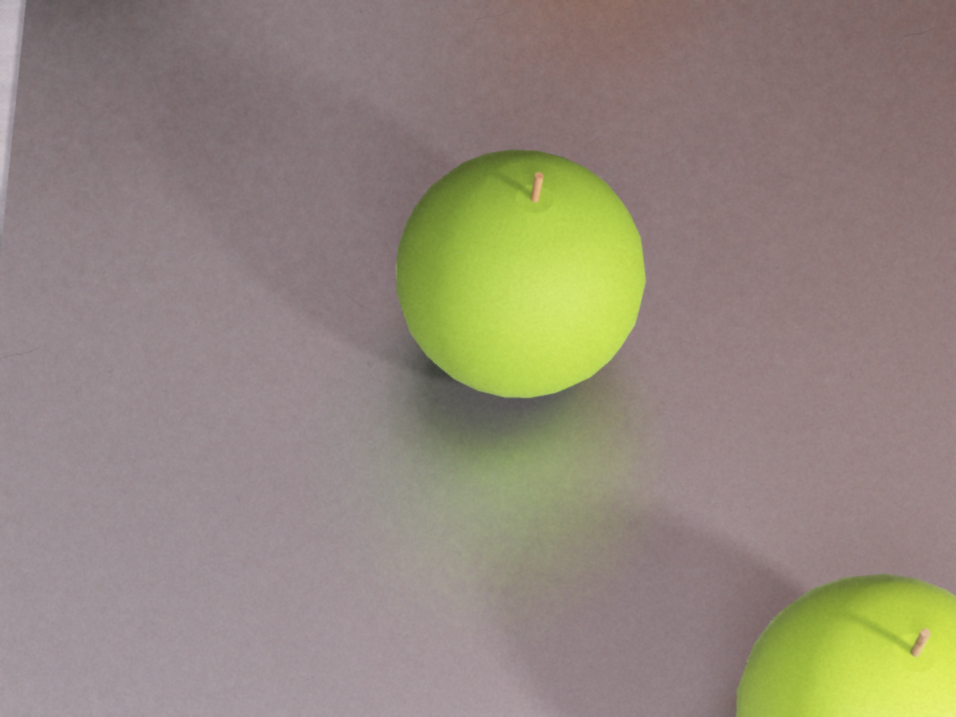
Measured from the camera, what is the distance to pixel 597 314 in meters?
0.655

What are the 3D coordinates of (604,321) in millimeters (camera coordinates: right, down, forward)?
(37, -11, 657)

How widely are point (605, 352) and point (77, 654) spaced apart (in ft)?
0.576

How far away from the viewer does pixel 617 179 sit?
75.6 centimetres

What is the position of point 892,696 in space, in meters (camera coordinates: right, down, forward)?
(0.104, 0.085, 0.568)

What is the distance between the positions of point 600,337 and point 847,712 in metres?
0.144

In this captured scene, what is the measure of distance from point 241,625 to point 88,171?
17.6cm

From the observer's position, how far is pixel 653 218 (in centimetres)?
74.7

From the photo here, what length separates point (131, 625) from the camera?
25.04 inches

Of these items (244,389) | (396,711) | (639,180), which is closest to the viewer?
(396,711)

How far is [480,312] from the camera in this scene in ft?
2.130

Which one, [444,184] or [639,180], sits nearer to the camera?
[444,184]

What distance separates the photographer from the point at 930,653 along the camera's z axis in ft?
1.888

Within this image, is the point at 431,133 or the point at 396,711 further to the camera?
the point at 431,133

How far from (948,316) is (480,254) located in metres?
0.176

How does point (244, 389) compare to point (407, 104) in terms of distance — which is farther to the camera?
point (407, 104)

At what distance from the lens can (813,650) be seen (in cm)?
58.0

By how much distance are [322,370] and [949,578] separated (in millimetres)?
200

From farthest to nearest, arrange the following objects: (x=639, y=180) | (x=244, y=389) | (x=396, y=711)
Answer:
1. (x=639, y=180)
2. (x=244, y=389)
3. (x=396, y=711)

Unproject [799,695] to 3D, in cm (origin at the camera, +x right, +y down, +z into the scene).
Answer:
(8.2, 8.6, 57.7)

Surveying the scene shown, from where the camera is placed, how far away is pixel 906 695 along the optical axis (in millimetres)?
569

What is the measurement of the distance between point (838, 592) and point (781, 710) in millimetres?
37

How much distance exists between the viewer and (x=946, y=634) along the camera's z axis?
22.86 inches
